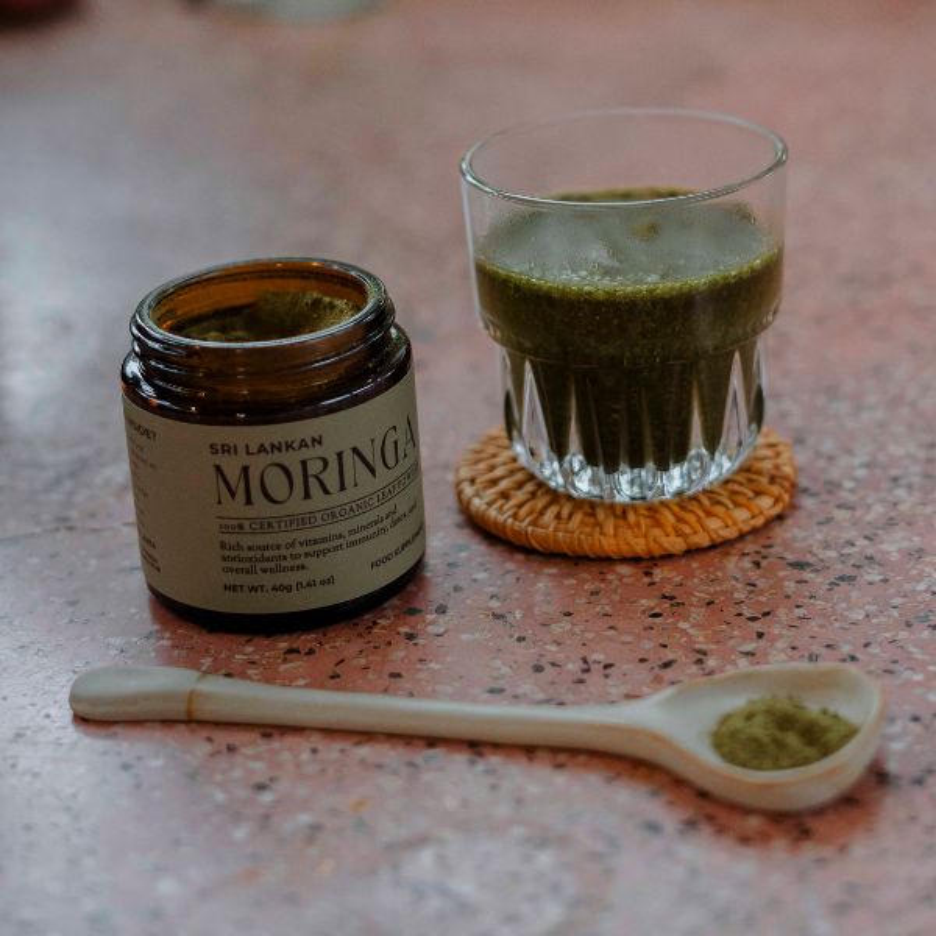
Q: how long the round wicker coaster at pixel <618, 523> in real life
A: ~3 inches
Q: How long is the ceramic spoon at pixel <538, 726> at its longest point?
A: ~7 inches
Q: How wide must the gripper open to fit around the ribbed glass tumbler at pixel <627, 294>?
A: ~4 inches
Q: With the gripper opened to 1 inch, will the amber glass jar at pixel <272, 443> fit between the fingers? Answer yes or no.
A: no
